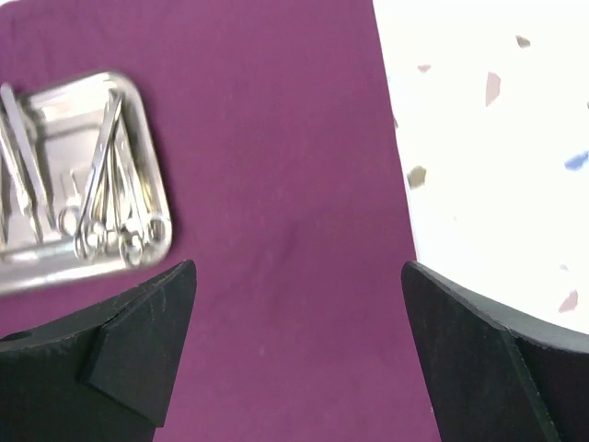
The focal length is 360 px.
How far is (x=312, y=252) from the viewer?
0.939ft

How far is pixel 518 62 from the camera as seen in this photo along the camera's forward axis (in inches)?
9.84

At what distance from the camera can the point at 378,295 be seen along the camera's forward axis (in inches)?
11.12

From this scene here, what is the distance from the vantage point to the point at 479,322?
8.6 cm

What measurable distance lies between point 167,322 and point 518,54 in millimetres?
280

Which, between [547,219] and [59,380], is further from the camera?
[547,219]

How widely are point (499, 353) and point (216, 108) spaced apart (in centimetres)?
26.4

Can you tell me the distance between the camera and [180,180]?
11.66 inches

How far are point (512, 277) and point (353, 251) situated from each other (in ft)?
0.389

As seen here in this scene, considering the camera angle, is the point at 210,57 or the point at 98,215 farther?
the point at 98,215

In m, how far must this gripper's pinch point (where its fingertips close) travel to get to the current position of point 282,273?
0.145

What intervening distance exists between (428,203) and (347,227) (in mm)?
63

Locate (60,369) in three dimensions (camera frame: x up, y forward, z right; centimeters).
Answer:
(-2.6, 6.5, -4.4)

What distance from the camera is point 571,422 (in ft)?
0.198

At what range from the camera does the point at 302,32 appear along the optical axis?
0.268m

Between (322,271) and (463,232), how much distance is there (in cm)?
11.0

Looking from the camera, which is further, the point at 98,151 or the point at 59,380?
the point at 98,151

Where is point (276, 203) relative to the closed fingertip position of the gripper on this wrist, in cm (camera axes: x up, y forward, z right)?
(3.7, 13.7, -1.9)

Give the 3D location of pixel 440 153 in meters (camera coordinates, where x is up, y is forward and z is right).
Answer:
(0.054, 0.265, 0.102)

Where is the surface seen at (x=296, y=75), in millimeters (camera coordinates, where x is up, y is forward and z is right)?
(114, 272, -4)

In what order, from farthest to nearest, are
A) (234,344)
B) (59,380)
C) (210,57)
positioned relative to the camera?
(234,344) > (210,57) > (59,380)

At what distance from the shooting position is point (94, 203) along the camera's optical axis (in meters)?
0.309

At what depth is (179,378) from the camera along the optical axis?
320 mm

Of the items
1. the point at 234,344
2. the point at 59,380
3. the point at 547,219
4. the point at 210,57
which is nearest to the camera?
the point at 59,380

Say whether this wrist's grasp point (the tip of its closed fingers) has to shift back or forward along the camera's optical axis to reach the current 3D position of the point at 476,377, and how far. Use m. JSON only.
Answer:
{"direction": "back", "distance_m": 0.062}

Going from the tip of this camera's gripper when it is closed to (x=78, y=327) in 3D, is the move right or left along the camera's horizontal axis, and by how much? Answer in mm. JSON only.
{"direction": "left", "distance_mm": 48}

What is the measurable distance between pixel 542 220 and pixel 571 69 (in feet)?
0.344
